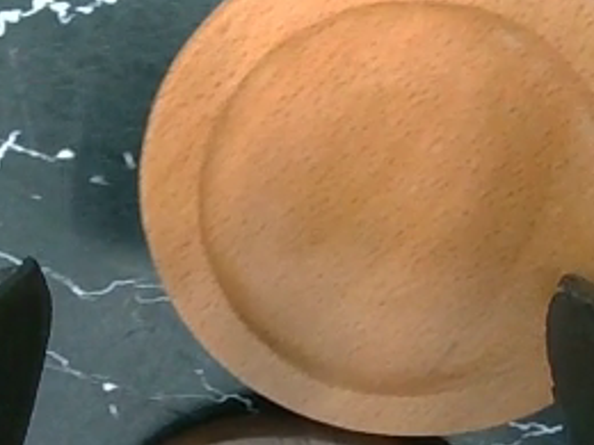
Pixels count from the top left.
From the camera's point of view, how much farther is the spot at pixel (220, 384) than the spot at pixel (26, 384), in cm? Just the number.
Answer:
3.1
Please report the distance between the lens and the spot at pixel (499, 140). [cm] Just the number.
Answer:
14.2
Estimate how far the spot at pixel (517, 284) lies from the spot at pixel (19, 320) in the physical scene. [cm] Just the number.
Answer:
8.1
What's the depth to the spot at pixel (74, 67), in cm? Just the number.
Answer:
15.1
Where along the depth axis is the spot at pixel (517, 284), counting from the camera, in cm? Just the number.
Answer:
15.1
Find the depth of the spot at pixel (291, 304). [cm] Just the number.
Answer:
15.7
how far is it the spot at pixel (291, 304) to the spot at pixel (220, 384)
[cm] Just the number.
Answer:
2.7
